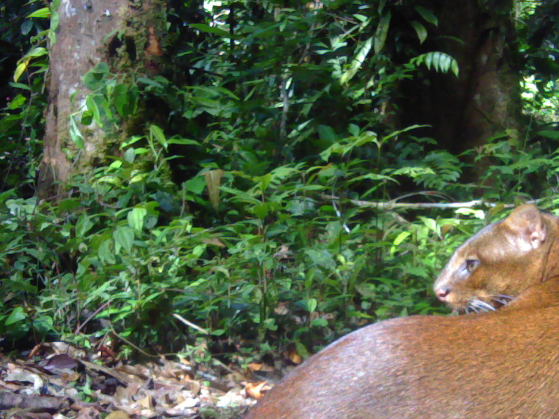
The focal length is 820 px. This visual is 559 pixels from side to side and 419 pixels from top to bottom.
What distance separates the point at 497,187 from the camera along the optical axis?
5.62 metres

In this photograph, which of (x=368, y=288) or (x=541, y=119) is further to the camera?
(x=541, y=119)

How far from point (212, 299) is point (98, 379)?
69 centimetres

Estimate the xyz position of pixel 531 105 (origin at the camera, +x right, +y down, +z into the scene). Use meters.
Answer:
(2.19, -0.90, 7.23)

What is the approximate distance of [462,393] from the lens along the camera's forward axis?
8.35 ft

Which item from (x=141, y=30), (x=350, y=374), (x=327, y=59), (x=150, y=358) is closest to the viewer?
(x=350, y=374)

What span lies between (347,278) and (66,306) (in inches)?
57.0

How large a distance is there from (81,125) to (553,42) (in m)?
7.09

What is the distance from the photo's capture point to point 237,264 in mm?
4346

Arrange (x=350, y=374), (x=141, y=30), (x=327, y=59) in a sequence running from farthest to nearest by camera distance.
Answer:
(x=327, y=59), (x=141, y=30), (x=350, y=374)

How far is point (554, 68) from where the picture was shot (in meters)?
7.01

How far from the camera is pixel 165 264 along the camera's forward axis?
4.22 metres

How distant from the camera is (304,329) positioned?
4.20 m

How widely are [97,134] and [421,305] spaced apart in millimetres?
2136

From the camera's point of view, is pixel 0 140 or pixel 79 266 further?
pixel 0 140

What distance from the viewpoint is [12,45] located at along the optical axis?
7.38m

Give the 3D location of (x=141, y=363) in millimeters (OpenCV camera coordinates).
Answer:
(-698, 781, 4070)

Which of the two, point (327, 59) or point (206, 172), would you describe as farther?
point (327, 59)

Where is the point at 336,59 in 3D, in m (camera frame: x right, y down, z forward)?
(0.42, -1.12, 6.20)

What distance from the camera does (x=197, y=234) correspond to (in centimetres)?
437

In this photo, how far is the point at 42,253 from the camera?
4.23 metres

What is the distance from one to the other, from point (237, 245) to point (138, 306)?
78 cm

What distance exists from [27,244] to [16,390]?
917 mm
